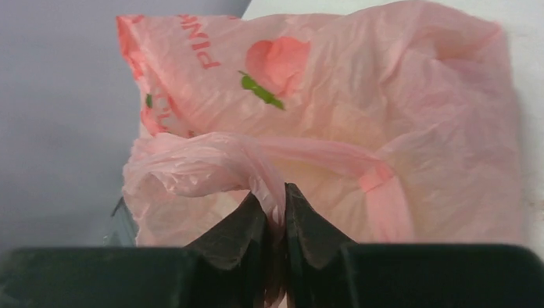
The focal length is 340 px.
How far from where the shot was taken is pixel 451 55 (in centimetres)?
25.0

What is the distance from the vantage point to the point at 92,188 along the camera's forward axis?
2.248ft

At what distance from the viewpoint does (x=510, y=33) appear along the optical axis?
284 mm

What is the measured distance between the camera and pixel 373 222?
0.653 feet

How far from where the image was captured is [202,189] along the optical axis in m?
0.129

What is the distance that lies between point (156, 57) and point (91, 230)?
2.089 ft

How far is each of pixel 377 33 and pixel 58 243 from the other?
75.6 centimetres

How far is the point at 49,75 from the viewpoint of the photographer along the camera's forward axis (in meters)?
0.545

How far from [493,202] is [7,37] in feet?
2.055

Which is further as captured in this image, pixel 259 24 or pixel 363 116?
pixel 259 24

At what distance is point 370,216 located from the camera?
0.659 ft

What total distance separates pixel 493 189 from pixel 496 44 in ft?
0.496

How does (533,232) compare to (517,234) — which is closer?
(517,234)

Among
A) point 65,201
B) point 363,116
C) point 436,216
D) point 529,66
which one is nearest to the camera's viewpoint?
point 436,216

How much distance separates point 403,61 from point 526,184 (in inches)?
5.44

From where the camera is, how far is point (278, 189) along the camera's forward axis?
121mm

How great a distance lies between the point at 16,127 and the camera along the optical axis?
0.560 metres

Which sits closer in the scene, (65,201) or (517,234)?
(517,234)

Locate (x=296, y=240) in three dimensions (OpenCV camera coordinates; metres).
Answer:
(0.006, 0.021, 0.084)

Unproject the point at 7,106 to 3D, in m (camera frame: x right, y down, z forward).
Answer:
(-0.416, -0.075, 0.539)

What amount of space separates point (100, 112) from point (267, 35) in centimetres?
46.3

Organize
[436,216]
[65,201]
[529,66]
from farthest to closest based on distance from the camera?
[65,201] > [529,66] > [436,216]

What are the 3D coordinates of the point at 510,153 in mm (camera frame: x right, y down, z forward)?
(150, 0, 207)
